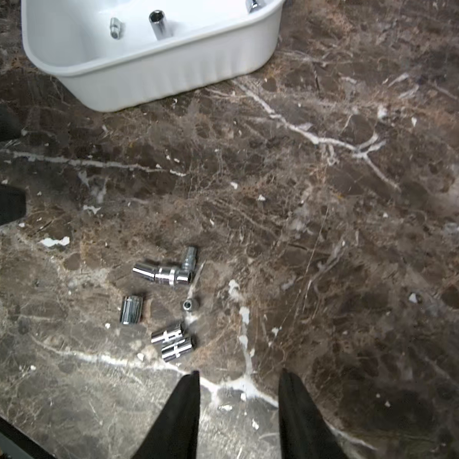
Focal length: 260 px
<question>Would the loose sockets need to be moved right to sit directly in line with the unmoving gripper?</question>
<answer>yes</answer>
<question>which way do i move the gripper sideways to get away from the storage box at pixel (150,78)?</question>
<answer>right</answer>
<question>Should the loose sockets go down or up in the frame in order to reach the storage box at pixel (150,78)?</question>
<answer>up</answer>
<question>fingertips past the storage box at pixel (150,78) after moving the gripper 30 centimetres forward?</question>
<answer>yes</answer>
